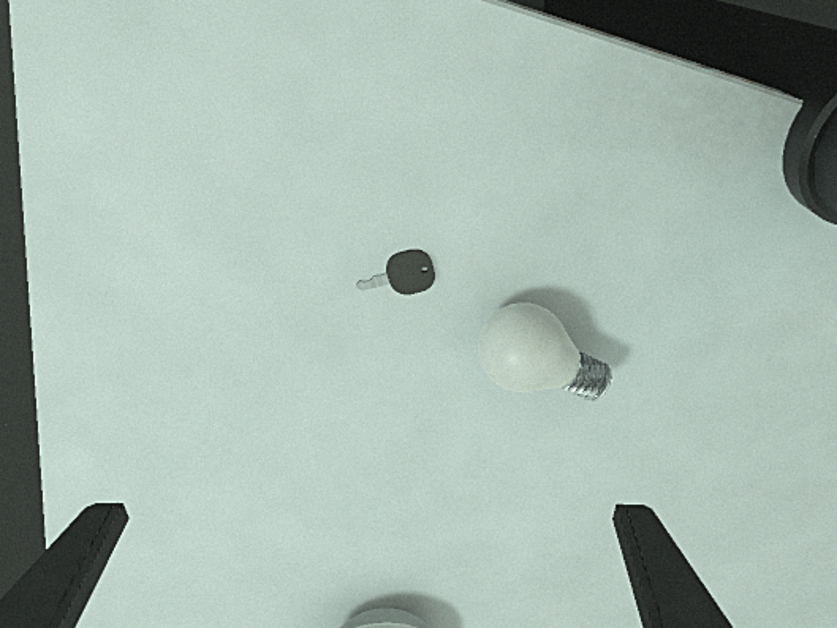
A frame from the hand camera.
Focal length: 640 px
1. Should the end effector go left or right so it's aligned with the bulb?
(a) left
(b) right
(b) right
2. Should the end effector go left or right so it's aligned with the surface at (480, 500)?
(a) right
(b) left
(a) right
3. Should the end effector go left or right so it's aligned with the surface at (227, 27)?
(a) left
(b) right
(a) left
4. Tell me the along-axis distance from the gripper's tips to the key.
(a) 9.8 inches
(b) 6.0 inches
(a) 9.8 inches
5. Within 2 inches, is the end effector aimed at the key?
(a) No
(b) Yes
(a) No
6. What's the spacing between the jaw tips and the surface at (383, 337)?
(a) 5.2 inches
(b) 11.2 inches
(b) 11.2 inches
